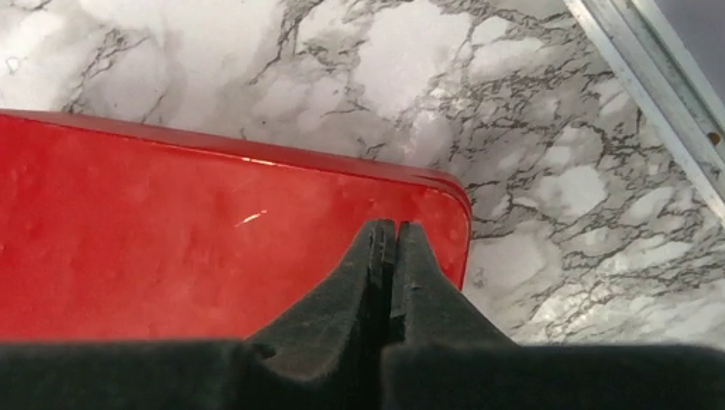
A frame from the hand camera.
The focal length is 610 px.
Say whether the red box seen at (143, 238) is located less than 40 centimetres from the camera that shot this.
yes

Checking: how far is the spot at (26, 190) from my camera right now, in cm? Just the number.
22.8

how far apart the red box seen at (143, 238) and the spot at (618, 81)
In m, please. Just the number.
0.203

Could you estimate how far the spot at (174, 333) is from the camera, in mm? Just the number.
224

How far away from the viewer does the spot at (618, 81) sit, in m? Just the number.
0.257

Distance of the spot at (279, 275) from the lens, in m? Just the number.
0.215

